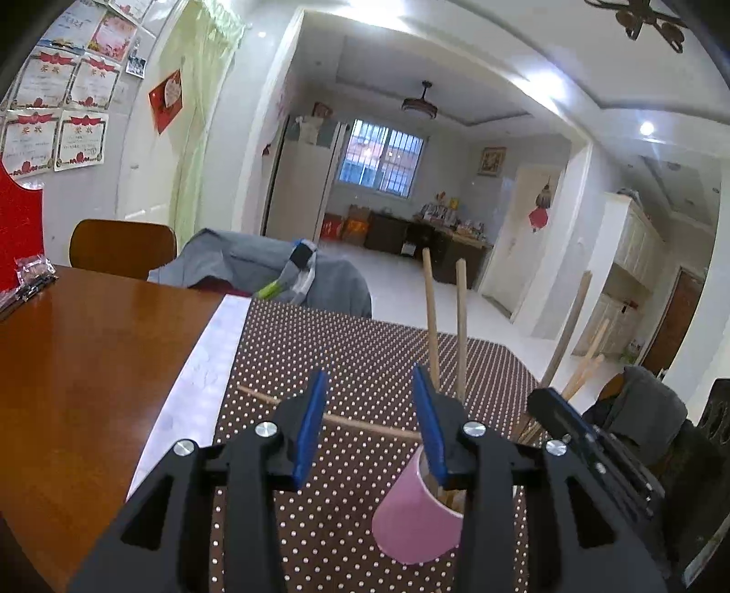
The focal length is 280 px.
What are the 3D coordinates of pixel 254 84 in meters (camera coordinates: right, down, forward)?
(-0.804, -1.566, 1.408)

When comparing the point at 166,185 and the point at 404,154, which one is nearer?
the point at 166,185

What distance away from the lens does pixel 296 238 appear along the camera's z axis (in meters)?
3.431

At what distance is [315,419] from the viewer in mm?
91

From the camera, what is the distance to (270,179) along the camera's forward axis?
2.966 metres

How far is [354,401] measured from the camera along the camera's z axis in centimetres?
34.0

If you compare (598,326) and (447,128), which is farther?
(447,128)

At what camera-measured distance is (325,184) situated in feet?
10.498

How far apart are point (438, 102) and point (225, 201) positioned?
3.333 meters

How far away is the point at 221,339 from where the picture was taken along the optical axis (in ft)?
1.218

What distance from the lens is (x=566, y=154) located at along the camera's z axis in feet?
7.514

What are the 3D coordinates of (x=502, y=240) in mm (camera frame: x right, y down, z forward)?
(1810, -871, 3398)

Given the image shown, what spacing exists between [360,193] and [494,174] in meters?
2.177

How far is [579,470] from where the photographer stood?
0.165ft

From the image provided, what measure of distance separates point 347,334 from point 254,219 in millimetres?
2253

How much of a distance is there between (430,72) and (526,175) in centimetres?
182.7

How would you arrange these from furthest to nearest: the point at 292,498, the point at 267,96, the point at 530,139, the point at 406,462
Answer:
1. the point at 530,139
2. the point at 267,96
3. the point at 406,462
4. the point at 292,498
